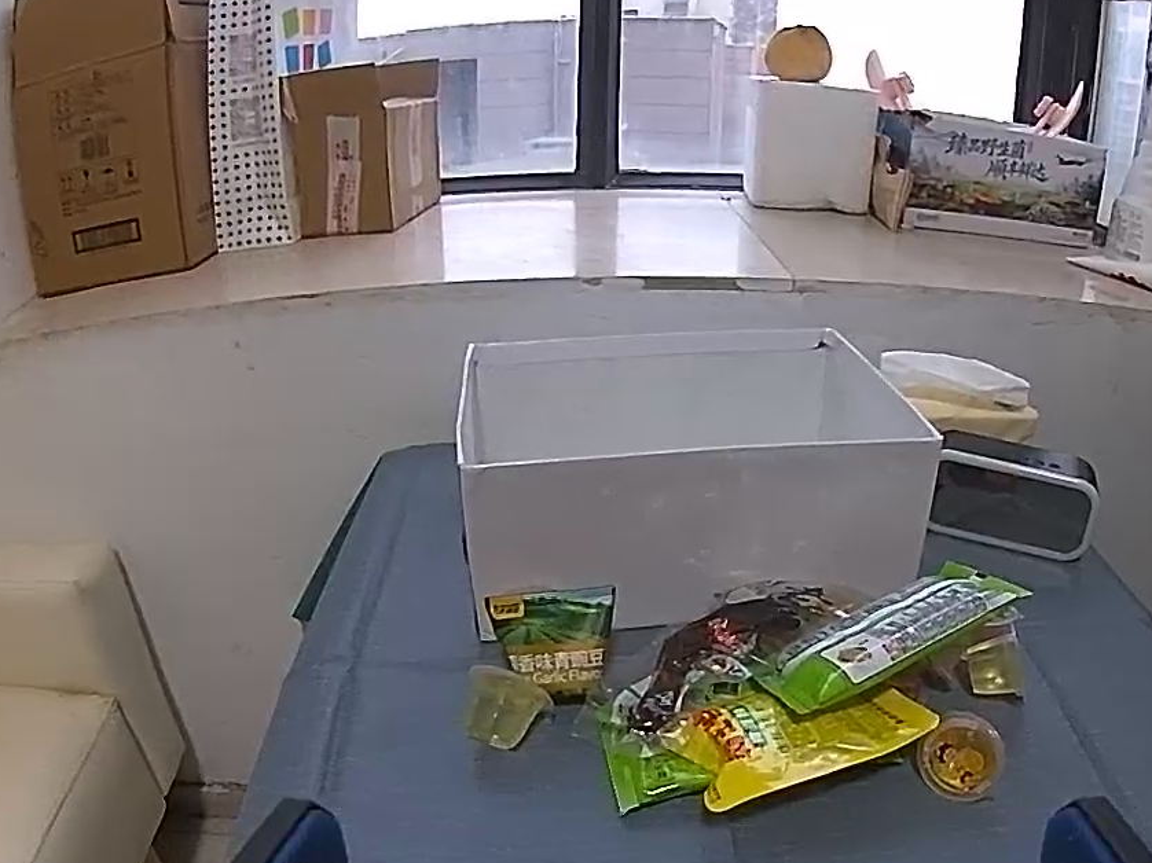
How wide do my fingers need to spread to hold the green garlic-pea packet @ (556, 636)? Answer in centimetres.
I'd estimate 6.0 centimetres.
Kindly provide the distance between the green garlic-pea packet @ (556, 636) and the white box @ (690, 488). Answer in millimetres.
Around 111 millimetres, point to point.
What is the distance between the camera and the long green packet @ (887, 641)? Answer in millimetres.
420 millimetres, roughly.
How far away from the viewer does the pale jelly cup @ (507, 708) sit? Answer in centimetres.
It's about 42.3 centimetres away.
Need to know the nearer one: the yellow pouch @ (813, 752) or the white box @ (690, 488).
The yellow pouch sits closer.
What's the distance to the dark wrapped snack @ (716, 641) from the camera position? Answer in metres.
Roughly 0.455 metres.
